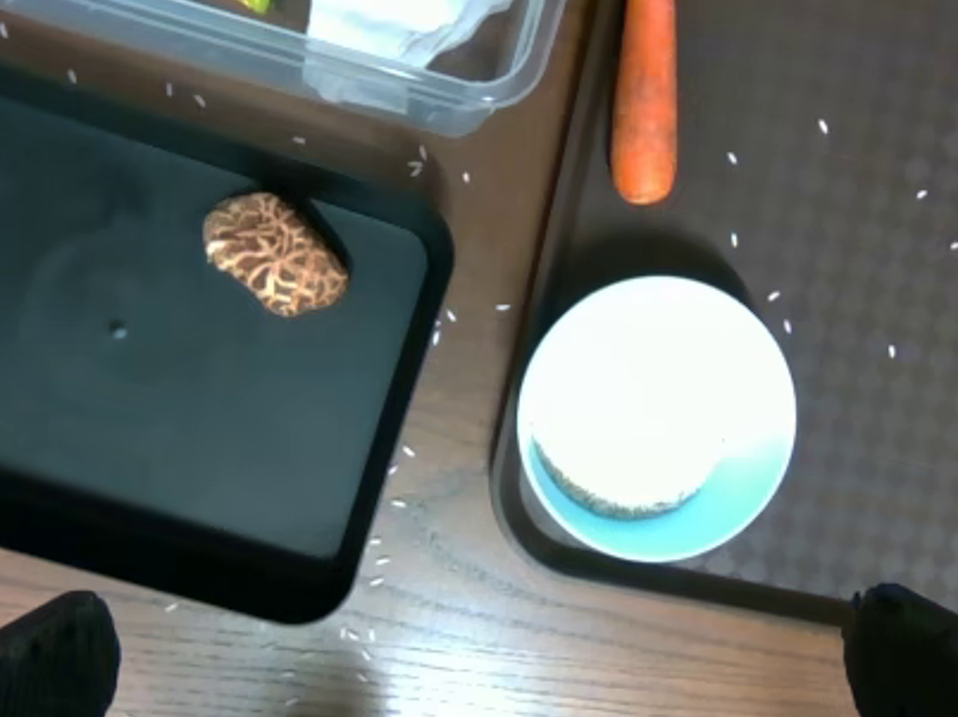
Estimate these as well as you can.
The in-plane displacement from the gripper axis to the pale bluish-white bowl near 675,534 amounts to 8cm to the right and 15cm down.
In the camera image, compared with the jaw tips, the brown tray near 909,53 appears higher.
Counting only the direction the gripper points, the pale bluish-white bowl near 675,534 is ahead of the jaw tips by 20cm.
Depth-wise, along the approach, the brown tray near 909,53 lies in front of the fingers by 33cm.
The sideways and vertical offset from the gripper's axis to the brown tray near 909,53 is 21cm to the right and 4cm up.
